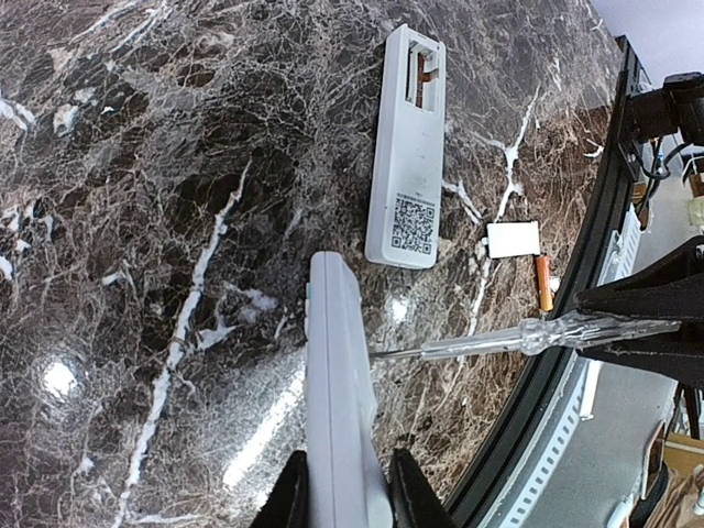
[request] What is the distance between the camera and the spot at pixel <494, 468>?
A. 15.4 cm
B. 25.2 cm
[reply] B. 25.2 cm
[request] What is the distance between the camera and the spot at pixel <227, 153>?
A. 36.4 cm
B. 159.6 cm
C. 76.2 cm
D. 17.4 cm
[reply] D. 17.4 cm
[request] What is the distance between the camera and the spot at pixel <271, 139>?
A. 18.3 cm
B. 37.5 cm
C. 76.6 cm
D. 156.6 cm
[reply] A. 18.3 cm
[request] What is the distance between the camera and the spot at pixel <284, 64>?
A. 18.6 cm
B. 6.0 cm
C. 10.6 cm
D. 3.4 cm
[reply] A. 18.6 cm
[request] What is the distance between the camera and the spot at pixel <268, 454>?
A. 17.9 cm
B. 10.7 cm
[reply] A. 17.9 cm
[request] What is the distance between the camera and the spot at pixel <88, 228>?
A. 24.9 cm
B. 14.5 cm
[reply] B. 14.5 cm
[request] What distance is the spot at pixel <51, 143> from the camera at?
A. 3.0 cm
B. 13.5 cm
C. 6.4 cm
[reply] B. 13.5 cm
